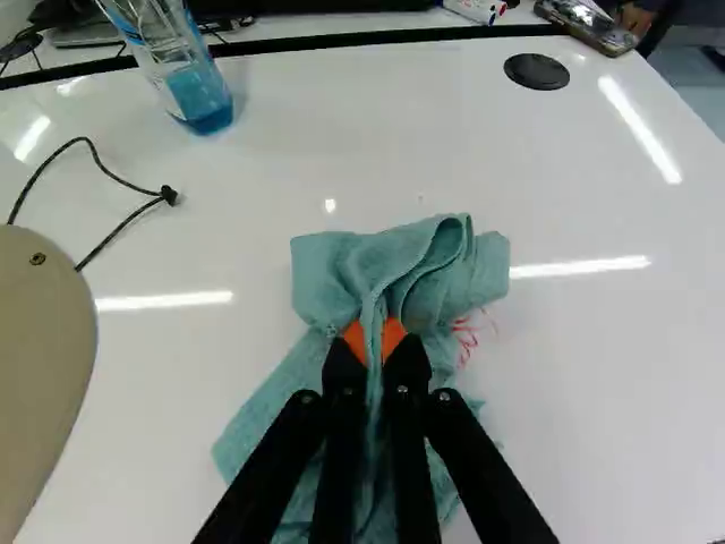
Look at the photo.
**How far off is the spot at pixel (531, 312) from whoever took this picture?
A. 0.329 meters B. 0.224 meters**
B

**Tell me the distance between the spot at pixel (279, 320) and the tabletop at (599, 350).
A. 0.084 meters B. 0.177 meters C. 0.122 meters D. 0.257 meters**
D

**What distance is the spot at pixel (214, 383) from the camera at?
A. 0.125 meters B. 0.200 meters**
B

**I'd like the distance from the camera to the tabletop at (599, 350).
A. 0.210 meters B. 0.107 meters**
A

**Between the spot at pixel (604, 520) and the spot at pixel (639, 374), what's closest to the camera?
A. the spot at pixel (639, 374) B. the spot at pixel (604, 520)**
B

